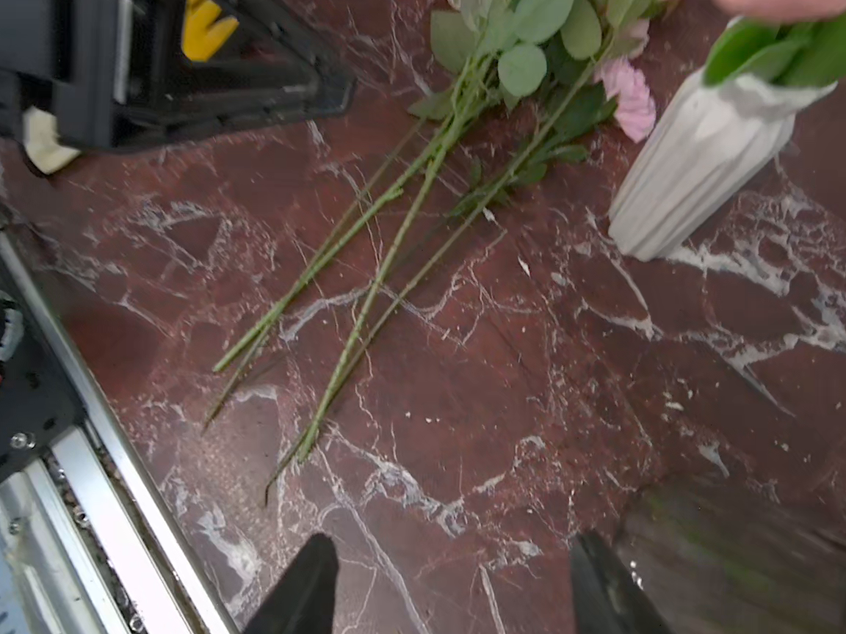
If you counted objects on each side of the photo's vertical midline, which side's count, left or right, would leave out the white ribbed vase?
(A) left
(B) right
A
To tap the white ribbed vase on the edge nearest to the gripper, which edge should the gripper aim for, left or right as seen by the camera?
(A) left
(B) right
A
